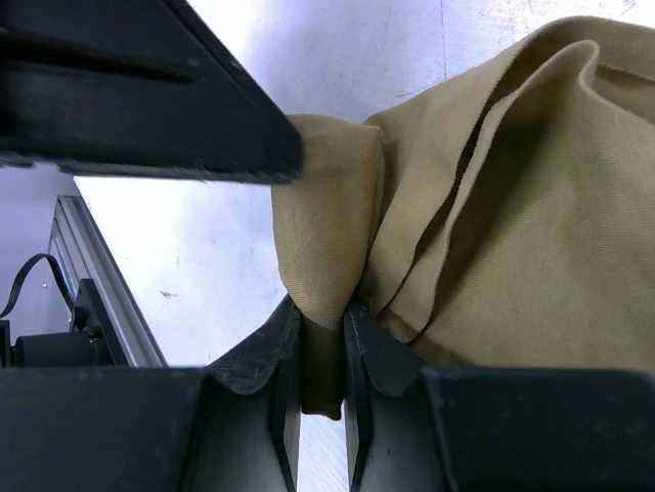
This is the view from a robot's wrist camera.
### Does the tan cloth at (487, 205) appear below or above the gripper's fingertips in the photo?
above

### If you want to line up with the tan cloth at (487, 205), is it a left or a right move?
right

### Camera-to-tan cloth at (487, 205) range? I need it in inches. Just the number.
4.5

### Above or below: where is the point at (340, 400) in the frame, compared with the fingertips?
below

